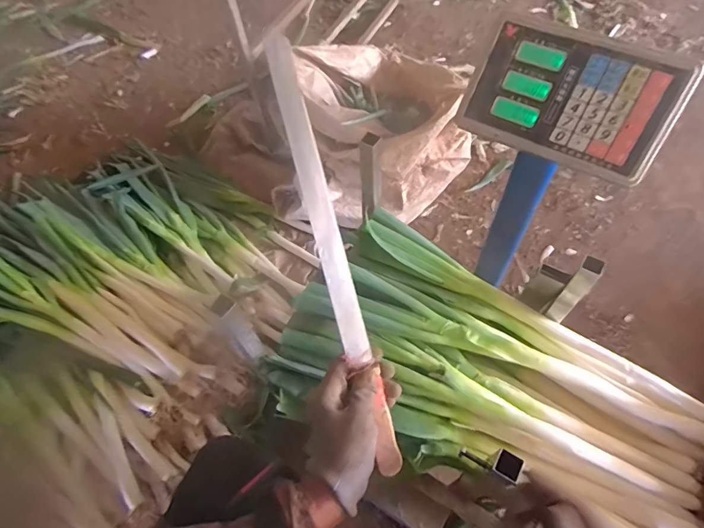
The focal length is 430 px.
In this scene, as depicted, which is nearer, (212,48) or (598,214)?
(598,214)

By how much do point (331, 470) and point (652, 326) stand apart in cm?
98.8

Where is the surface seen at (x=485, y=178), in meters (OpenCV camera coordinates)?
(0.402, -0.257, 1.288)

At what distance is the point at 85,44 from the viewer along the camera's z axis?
5.631 ft

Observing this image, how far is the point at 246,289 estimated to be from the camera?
1014mm

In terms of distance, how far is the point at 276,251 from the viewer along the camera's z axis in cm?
118.1

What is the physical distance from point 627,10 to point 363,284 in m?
1.822

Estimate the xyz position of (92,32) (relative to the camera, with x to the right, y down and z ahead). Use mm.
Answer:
(-1051, -938, 1732)

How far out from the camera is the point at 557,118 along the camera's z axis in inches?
21.13

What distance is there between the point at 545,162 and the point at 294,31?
1.497 m

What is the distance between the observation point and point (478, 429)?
1.936 feet

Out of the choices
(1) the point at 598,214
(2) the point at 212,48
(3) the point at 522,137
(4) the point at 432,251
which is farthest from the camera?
(2) the point at 212,48

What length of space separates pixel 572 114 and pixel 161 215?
1012 millimetres

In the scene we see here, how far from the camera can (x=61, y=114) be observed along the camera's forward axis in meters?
1.526

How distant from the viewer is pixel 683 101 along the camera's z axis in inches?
19.12

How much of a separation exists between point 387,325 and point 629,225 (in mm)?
920

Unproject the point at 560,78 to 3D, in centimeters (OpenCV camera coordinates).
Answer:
(25.9, -23.1, 53.0)

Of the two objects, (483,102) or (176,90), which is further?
(176,90)

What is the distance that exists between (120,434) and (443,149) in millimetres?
921

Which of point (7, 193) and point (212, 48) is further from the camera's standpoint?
point (212, 48)

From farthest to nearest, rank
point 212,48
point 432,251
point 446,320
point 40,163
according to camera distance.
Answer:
point 212,48
point 40,163
point 432,251
point 446,320

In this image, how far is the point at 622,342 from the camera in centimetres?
101.3

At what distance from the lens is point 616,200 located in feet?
3.960
